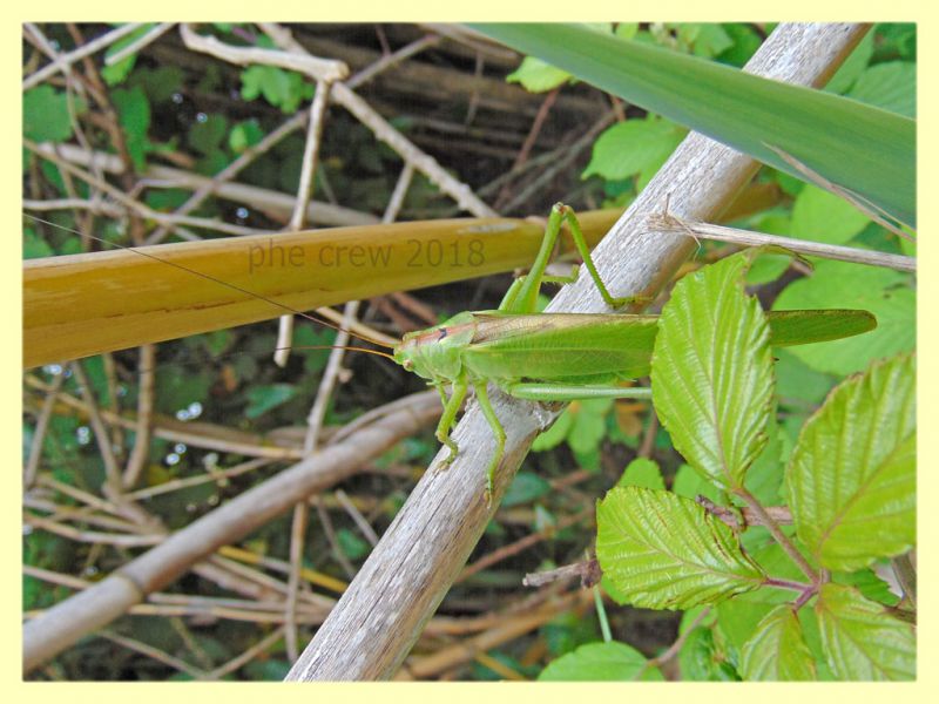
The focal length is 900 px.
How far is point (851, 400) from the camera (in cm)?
7.7
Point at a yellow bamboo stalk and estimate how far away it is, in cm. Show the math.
Position in the image: (254, 281)
Edge pixels: (24, 313), (615, 220)
Size in pixels = √((615 − 24)² + (313 − 220)²) = 598 px
True size ≈ 7.1 cm
Depth = focal length × true size / size in pixels = 900 × 7.1 / 598 = 10.7 cm
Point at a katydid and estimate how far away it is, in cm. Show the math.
Position in the image: (553, 344)
Edge pixels: (42, 221), (876, 320)
Size in pixels = √((876 − 42)² + (320 − 221)²) = 840 px
True size ≈ 12.1 cm
Depth = focal length × true size / size in pixels = 900 × 12.1 / 840 = 13.0 cm
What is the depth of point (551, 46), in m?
0.093
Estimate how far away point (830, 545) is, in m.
0.079
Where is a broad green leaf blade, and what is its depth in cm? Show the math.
Position in the image: (741, 112)
Edge pixels: (477, 27), (913, 171)
Size in pixels = √((913 − 477)² + (171 − 27)²) = 459 px
True size ≈ 4.7 cm
Depth = focal length × true size / size in pixels = 900 × 4.7 / 459 = 9.2 cm
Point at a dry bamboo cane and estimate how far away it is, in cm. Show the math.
Position in the image: (456, 488)
Edge pixels: (324, 676), (826, 24)
Size in pixels = √((826 − 324)² + (676 − 24)²) = 823 px
True size ≈ 9.9 cm
Depth = focal length × true size / size in pixels = 900 × 9.9 / 823 = 10.8 cm
